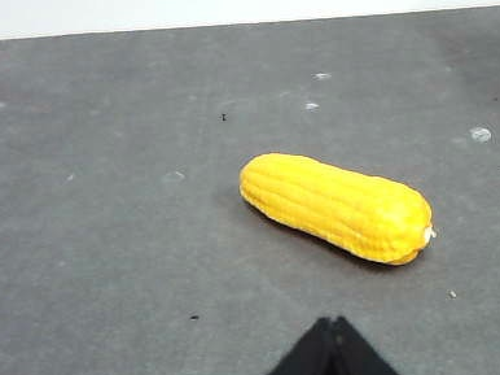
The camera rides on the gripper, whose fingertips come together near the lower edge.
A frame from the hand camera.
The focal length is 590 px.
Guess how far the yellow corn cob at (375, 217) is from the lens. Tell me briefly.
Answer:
303 millimetres or so.
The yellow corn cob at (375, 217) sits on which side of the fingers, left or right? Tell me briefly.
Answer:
Right, judging by the image.
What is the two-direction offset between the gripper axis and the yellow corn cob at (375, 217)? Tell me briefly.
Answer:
Move 22 millimetres to the right and 35 millimetres down.
